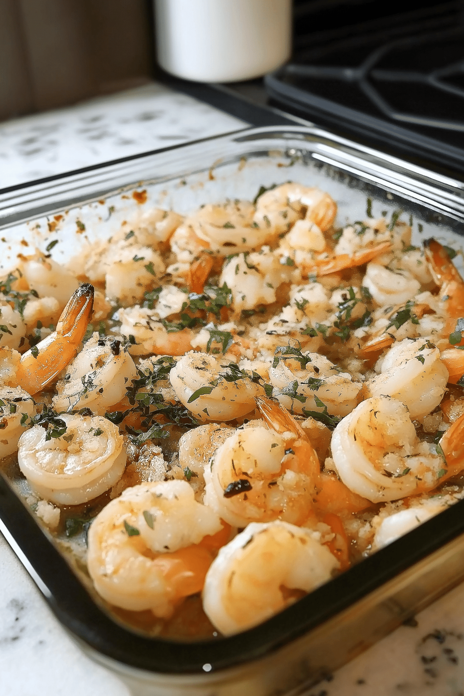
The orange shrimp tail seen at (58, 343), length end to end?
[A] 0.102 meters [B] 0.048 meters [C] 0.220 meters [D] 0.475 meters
B
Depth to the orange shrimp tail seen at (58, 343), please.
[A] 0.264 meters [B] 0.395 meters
B
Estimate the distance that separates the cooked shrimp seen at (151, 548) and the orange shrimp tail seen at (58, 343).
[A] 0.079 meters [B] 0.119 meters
B
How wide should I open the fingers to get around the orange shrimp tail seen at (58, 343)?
0.013 meters
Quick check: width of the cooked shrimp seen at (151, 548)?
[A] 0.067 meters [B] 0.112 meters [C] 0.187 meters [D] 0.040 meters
D
